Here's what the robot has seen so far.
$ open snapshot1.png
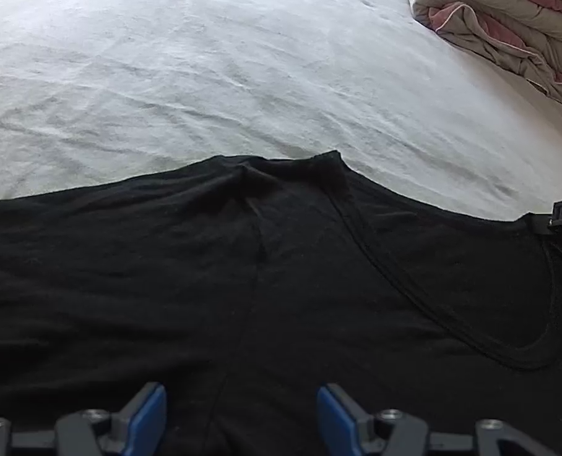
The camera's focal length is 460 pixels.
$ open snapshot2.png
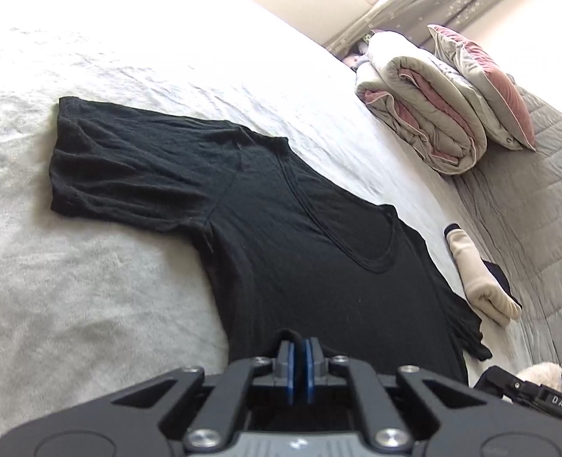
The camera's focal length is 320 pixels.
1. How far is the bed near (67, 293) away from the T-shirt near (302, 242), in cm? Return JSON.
{"answer_cm": 20.2}
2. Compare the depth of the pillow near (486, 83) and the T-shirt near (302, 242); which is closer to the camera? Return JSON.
{"answer": "T-shirt"}
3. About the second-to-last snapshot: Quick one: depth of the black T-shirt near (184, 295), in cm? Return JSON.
{"answer_cm": 19.1}
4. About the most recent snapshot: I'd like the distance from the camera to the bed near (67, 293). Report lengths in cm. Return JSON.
{"answer_cm": 13.8}
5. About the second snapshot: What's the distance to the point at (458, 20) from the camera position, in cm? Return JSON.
{"answer_cm": 179.0}
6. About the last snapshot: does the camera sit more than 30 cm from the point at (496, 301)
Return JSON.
{"answer": true}
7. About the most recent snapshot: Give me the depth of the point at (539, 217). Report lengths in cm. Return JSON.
{"answer_cm": 78.9}
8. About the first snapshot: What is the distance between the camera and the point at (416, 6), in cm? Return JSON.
{"answer_cm": 86.0}
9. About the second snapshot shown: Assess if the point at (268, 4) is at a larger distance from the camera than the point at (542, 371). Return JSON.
{"answer": true}
